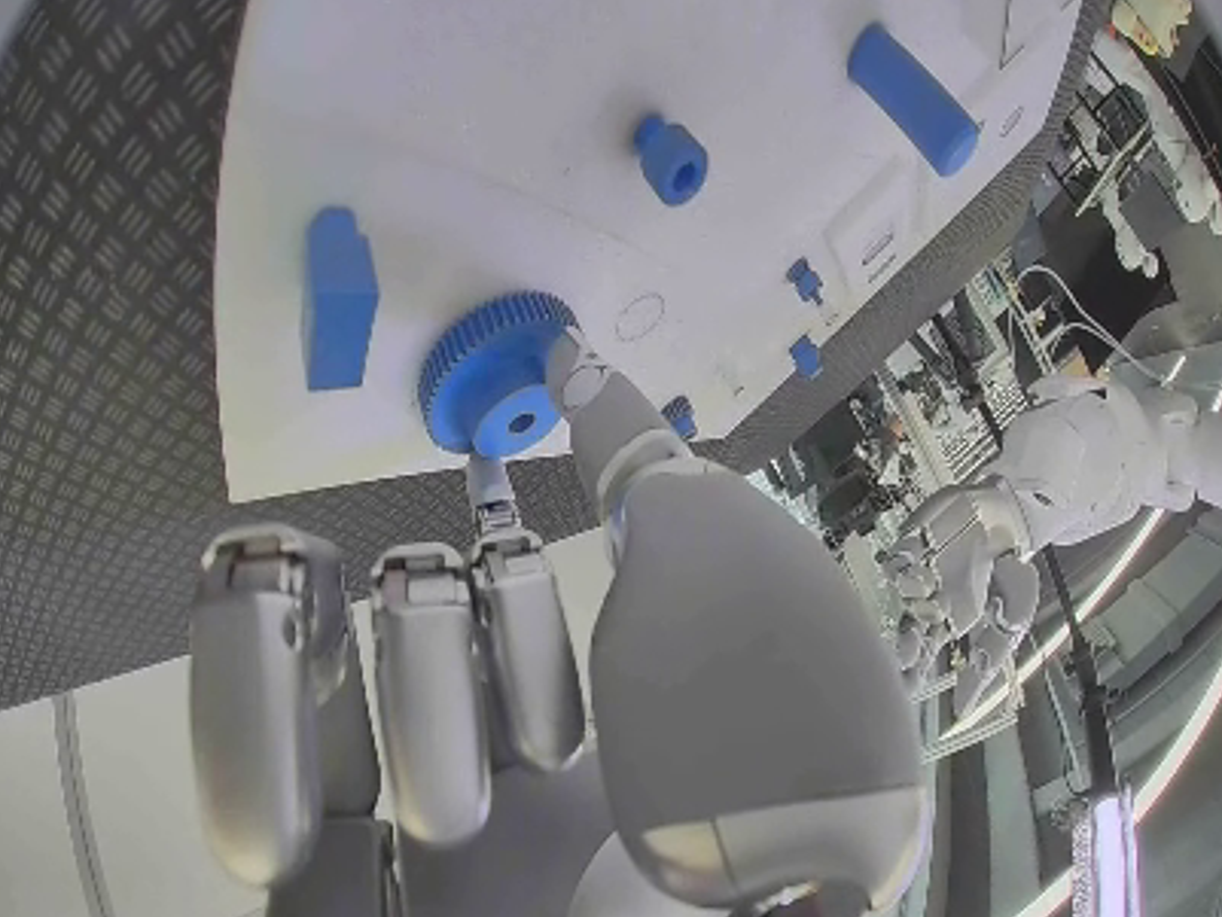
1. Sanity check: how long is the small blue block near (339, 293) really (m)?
It's about 0.031 m long.
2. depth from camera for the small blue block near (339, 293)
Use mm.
60 mm.
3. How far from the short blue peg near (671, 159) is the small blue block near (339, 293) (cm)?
I get 6.9 cm.
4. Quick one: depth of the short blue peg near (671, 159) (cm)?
Approximately 7.4 cm.
